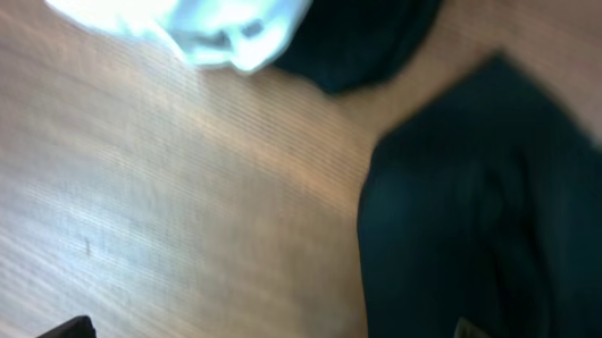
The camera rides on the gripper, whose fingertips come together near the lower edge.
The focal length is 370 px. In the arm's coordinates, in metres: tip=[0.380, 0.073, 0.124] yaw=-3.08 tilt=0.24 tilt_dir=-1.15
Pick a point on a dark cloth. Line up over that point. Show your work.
Dark cloth: pixel (359, 35)
Where the gripper would land: (295, 209)
Gap right in the image ≈ 0.029 m
Gap up in the image ≈ 0.092 m
Image right, in the arm's axes = (cos(yaw), sin(yaw)) = (cos(-3.08), sin(-3.08)) = (-0.998, -0.062)
Image up, in the arm's axes = (-sin(yaw), cos(yaw)) = (0.062, -0.998)
Move = gap right * image right + gap up * image up = 0.029 * (-0.998, -0.062) + 0.092 * (0.062, -0.998) = (-0.023, -0.094) m
Target = tip + move = (0.380, 0.073) + (-0.023, -0.094) = (0.357, -0.021) m
Distance to move = sqrt((-0.023)^2 + (-0.094)^2) = 0.097 m
Already lined up (within 0.02 m)? 0.097 >= 0.02, so no
